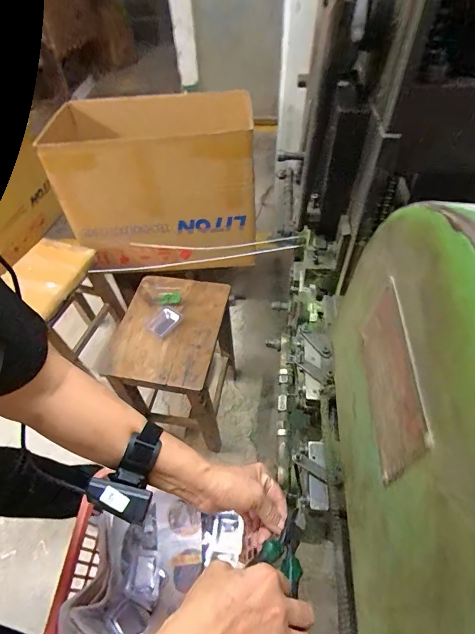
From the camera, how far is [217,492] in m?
0.41

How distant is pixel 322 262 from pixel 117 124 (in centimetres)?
107.0

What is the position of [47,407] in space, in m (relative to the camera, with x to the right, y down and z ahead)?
(-0.197, 0.094, 0.377)

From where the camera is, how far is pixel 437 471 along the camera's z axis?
0.19 m

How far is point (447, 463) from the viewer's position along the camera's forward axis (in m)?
0.18

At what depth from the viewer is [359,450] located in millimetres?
317

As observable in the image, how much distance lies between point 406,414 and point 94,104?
143.2 centimetres

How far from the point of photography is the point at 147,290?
3.291ft

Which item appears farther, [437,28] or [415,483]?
[437,28]

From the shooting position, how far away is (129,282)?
142.7 centimetres

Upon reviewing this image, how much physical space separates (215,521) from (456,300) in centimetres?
83.0

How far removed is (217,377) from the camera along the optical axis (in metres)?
1.28

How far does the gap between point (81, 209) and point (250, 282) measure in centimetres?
76.2

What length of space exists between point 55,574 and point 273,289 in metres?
1.23

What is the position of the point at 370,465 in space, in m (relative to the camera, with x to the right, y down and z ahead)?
(0.104, 0.116, 0.284)

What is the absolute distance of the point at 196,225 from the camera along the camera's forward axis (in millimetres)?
1189

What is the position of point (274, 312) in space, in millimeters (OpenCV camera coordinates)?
(157, -18, 1541)

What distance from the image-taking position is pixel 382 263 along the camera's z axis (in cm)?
30.2

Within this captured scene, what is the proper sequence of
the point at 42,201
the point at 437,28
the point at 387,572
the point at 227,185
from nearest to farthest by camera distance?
the point at 387,572 → the point at 437,28 → the point at 227,185 → the point at 42,201

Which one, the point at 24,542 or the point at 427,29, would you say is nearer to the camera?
the point at 427,29

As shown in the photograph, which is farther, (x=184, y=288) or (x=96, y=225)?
(x=96, y=225)

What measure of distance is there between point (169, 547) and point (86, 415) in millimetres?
548

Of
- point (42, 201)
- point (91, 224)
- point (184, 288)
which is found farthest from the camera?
point (42, 201)
